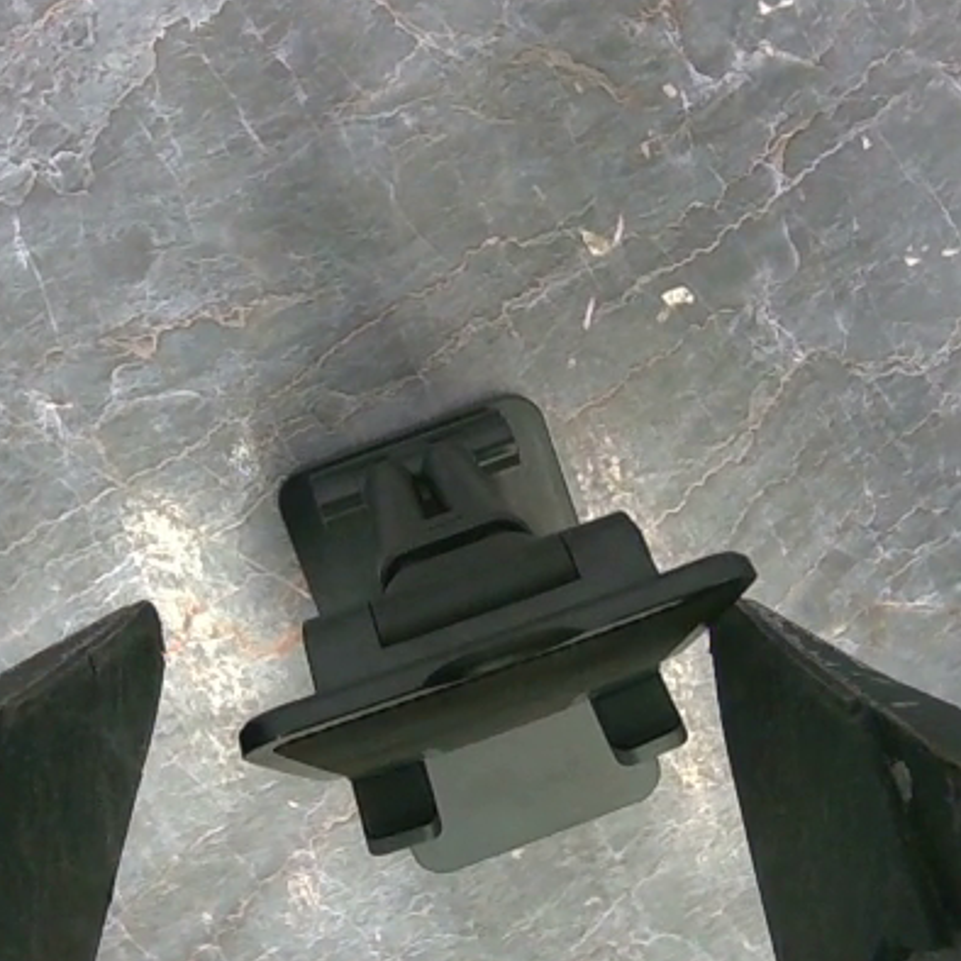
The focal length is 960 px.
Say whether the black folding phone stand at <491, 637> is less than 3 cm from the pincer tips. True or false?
True
